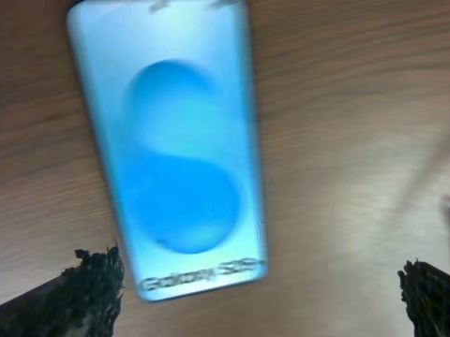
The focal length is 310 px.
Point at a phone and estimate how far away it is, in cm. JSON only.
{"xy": [162, 51], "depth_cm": 14.6}
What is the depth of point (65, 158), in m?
0.151
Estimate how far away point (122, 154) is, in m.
0.154
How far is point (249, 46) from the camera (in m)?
0.158
